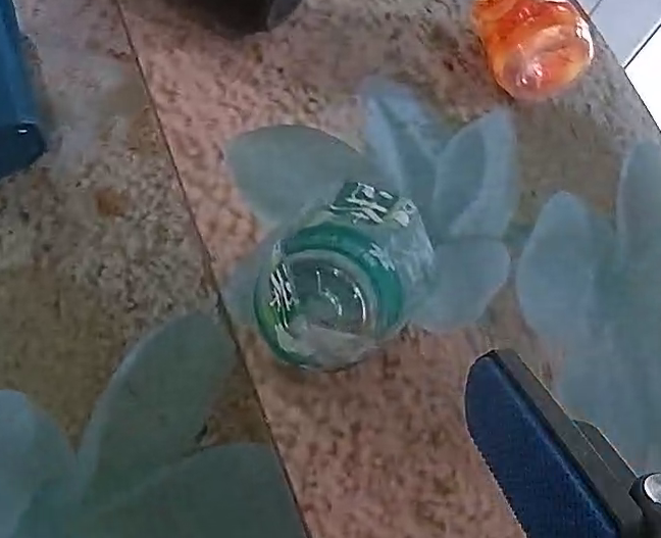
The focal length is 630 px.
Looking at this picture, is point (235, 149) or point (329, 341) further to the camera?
point (235, 149)

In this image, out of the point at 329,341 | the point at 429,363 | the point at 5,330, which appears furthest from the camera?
the point at 429,363

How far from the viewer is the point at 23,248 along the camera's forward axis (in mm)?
281

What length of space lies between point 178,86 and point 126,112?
1.30 inches

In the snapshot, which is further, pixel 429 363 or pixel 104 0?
pixel 104 0

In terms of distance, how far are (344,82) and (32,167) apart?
0.597 feet

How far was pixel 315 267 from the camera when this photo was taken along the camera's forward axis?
23.6 centimetres

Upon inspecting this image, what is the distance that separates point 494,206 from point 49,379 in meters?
0.25

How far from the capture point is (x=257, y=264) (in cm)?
30.6

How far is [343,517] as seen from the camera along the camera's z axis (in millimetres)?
277

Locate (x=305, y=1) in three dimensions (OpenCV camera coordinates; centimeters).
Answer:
(-1.2, -16.6, 36.7)

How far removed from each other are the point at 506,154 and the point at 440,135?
0.143 feet

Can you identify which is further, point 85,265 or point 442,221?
point 442,221

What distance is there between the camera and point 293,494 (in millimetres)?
276

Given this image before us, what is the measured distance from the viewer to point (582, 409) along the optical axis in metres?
0.32

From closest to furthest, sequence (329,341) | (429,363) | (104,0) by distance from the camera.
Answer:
1. (329,341)
2. (429,363)
3. (104,0)

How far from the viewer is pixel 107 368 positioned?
10.79 inches

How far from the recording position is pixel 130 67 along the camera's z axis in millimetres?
325

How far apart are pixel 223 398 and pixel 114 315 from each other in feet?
0.21

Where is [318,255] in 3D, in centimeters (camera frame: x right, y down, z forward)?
(-0.4, -0.5, 23.6)

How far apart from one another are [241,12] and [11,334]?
205 millimetres

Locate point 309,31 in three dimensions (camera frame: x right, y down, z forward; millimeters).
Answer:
(-10, -143, 359)

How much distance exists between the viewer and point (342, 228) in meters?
0.24
